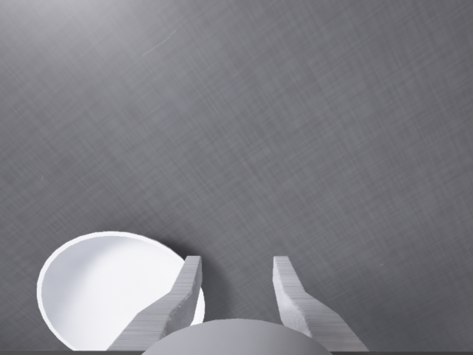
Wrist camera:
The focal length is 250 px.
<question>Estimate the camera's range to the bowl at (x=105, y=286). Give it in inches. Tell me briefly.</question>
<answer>Looks like 7.9 in.</answer>
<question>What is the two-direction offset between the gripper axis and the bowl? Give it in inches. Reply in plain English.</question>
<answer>4.2 in to the left and 2.7 in down, then it's aligned.</answer>
